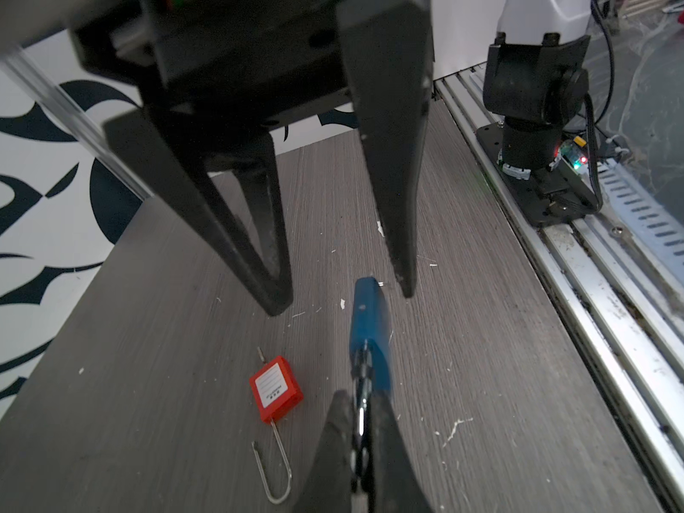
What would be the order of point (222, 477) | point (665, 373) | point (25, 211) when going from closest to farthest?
point (665, 373) < point (222, 477) < point (25, 211)

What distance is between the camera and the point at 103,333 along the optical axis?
46.7 cm

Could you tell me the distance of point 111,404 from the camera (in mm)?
378

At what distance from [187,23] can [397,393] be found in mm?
276

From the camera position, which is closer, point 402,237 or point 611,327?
point 402,237

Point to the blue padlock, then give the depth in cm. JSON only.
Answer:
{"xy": [368, 328], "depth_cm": 11.0}

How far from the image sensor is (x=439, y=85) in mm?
571

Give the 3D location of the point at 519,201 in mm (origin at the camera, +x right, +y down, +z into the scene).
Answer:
(215, -62, 332)

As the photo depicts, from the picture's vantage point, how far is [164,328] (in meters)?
0.426

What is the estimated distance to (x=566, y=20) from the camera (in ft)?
0.748

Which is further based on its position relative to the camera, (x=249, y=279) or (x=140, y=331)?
(x=140, y=331)

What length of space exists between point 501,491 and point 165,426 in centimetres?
33.3

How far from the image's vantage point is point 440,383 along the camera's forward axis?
25.9 cm

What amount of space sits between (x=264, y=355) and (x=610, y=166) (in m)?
0.460

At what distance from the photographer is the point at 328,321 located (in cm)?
33.7

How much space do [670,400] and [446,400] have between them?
157 mm

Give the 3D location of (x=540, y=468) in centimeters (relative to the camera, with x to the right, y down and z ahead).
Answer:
(14.4, 14.4, 20.5)

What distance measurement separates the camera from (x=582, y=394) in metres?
0.219
